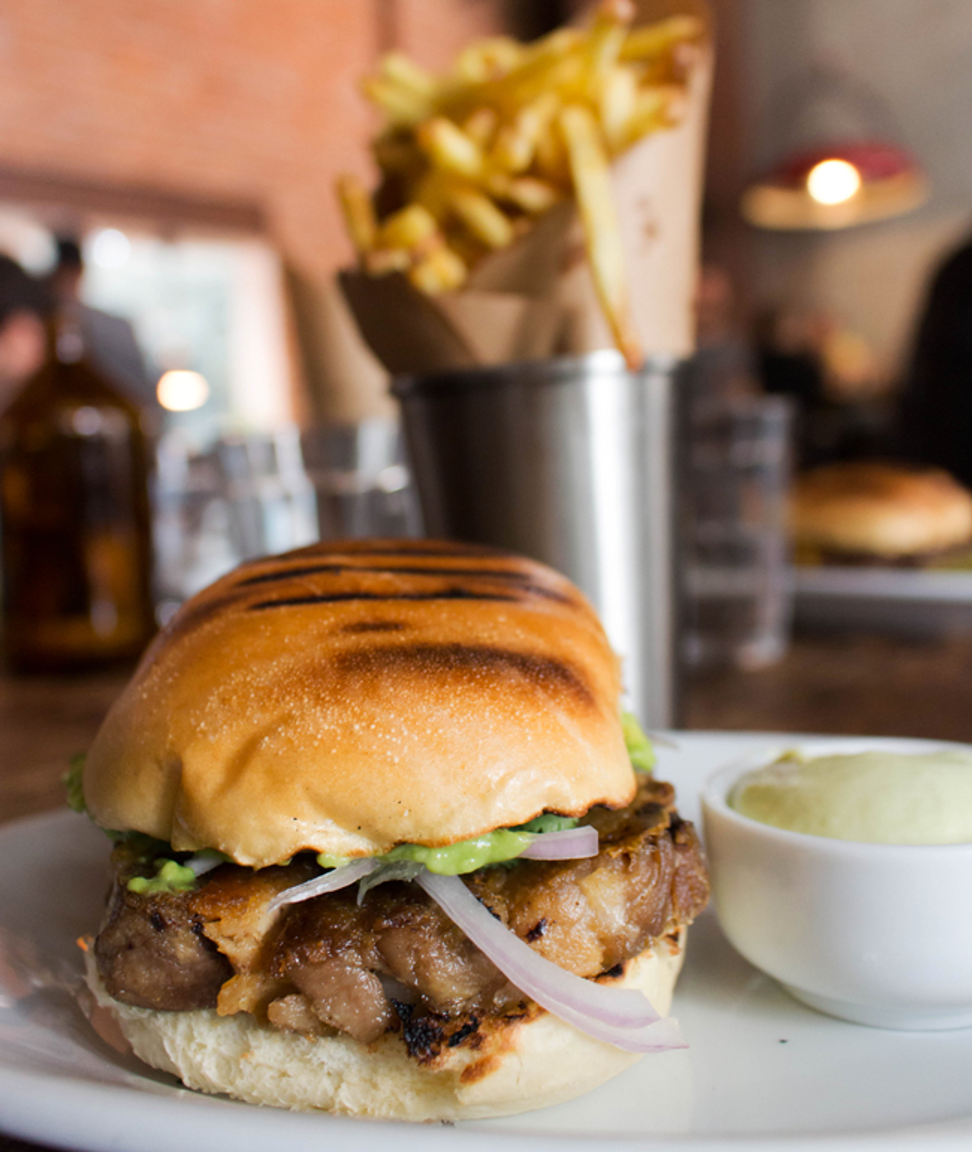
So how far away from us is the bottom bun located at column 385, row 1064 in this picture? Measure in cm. 28.8 centimeters
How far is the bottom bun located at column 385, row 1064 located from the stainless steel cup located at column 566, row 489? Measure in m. 0.195 meters
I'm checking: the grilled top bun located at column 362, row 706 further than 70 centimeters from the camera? no
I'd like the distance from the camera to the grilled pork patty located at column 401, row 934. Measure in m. 0.291 meters
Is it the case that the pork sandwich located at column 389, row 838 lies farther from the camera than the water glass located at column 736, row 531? no
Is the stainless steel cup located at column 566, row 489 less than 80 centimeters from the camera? yes
